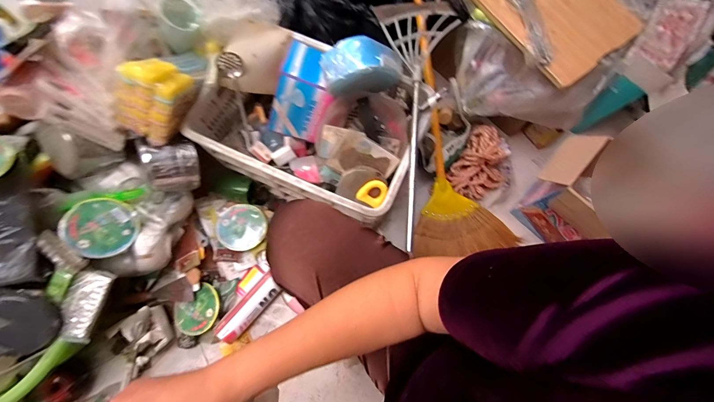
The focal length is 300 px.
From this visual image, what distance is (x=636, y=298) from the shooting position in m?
0.153

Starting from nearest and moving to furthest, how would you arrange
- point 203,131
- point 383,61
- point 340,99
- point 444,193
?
point 383,61 → point 340,99 → point 203,131 → point 444,193

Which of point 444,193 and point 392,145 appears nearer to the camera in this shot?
point 392,145

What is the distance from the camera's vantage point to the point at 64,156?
68.1 cm

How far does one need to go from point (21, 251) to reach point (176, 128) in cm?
40.4

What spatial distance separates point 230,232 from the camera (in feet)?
2.895

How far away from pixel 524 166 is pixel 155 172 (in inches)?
41.49

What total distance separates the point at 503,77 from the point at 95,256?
110.2cm

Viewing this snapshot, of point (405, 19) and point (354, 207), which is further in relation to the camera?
point (405, 19)

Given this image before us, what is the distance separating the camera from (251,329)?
2.773ft

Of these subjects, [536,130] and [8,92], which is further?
[536,130]

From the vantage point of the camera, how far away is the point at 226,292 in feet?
2.799

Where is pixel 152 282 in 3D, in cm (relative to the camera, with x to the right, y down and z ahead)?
(-59.1, 23.4, 86.8)

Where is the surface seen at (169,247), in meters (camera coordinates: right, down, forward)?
(-0.495, 0.121, 0.794)

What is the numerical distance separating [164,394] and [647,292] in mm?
328

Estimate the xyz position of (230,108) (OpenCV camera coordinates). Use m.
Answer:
(-0.353, -0.258, 0.837)

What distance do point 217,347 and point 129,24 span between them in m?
0.807

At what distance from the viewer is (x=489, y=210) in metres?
0.928

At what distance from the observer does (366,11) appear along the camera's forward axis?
0.782 metres

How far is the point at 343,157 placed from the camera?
71.4cm

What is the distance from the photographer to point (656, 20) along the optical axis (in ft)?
2.500

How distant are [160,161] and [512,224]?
0.981 m

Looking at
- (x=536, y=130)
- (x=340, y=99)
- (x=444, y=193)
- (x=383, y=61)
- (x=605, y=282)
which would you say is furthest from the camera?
(x=536, y=130)
